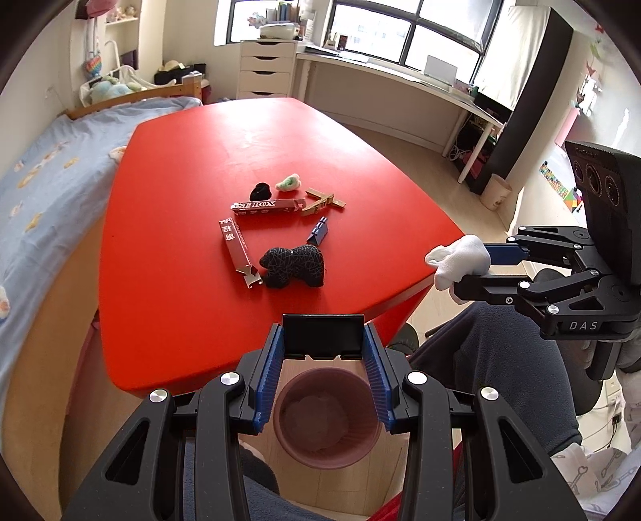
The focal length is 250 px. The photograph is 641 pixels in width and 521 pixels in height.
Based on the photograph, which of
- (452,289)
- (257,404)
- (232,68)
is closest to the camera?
(257,404)

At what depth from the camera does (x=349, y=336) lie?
11.6 centimetres

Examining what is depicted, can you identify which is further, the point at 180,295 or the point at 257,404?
the point at 180,295

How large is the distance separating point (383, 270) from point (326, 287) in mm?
73

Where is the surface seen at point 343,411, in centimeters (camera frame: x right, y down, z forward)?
(5.2, 35.7, 55.5)

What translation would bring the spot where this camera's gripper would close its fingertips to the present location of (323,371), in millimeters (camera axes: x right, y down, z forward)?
(0, 162, 328)

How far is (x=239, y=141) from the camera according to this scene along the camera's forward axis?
41.9cm

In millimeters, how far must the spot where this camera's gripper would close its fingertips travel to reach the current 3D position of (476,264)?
104

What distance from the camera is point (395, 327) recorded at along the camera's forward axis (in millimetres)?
562

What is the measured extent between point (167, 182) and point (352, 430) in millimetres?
631

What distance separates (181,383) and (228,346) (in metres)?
0.057

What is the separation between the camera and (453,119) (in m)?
1.605

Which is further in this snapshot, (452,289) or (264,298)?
(264,298)

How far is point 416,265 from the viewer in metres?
0.292

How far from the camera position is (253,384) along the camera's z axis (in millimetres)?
76

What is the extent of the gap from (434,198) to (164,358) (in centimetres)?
152.4

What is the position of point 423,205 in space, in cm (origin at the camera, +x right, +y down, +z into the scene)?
(16.8, -11.2, 38.2)

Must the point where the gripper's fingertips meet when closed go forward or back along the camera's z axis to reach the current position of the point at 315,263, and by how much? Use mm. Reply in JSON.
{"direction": "forward", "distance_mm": 99}

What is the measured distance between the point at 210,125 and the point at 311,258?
0.475 metres

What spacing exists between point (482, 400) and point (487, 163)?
74.08 inches

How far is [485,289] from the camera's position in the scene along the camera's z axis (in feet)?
0.425

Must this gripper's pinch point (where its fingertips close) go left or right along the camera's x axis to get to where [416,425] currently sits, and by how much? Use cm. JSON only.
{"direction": "right", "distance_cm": 2.9}

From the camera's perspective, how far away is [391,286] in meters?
0.266

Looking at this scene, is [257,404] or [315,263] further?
[315,263]

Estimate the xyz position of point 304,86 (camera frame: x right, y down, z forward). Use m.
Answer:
(-0.117, -1.134, 1.199)

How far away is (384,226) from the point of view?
12.89 inches

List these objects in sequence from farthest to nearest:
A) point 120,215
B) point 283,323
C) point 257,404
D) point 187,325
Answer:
1. point 120,215
2. point 187,325
3. point 283,323
4. point 257,404
